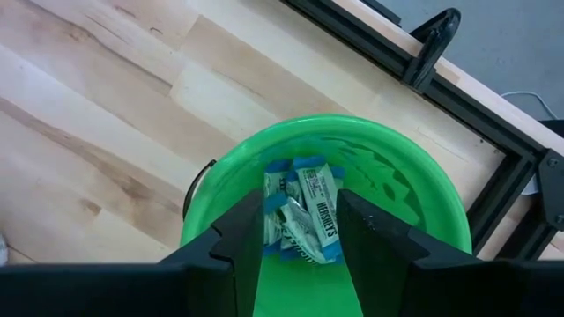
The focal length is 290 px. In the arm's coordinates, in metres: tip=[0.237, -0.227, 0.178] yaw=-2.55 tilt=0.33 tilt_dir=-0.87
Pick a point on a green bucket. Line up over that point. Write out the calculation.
Green bucket: pixel (397, 176)
Where the gripper would land: (298, 172)
Error right in the image ~ 0.065 m
Error up in the image ~ 0.003 m
Image right, in the arm's axes = (cos(yaw), sin(yaw)) = (cos(-2.55), sin(-2.55)) = (-0.830, -0.558)
Image up, in the arm's axes = (-sin(yaw), cos(yaw)) = (0.558, -0.830)
Move = error right * image right + error up * image up = 0.065 * (-0.830, -0.558) + 0.003 * (0.558, -0.830) = (-0.052, -0.039) m
Target = tip + move = (0.237, -0.227) + (-0.052, -0.039) = (0.185, -0.266) m
Distance to move = sqrt((-0.052)**2 + (-0.039)**2) = 0.065 m
Lined up already (within 0.02 m)? 0.065 >= 0.02, so no
